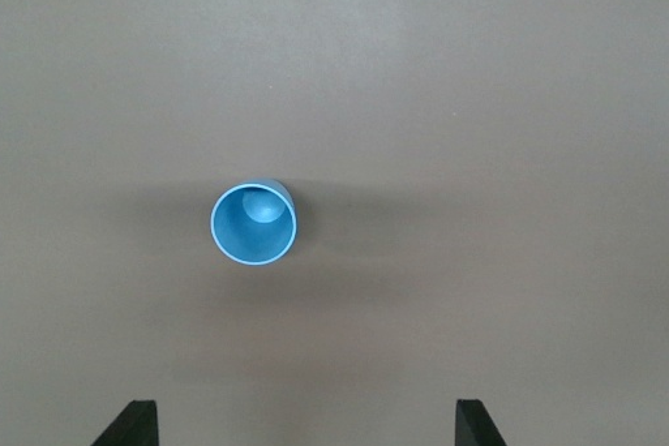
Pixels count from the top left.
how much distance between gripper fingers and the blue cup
419 millimeters
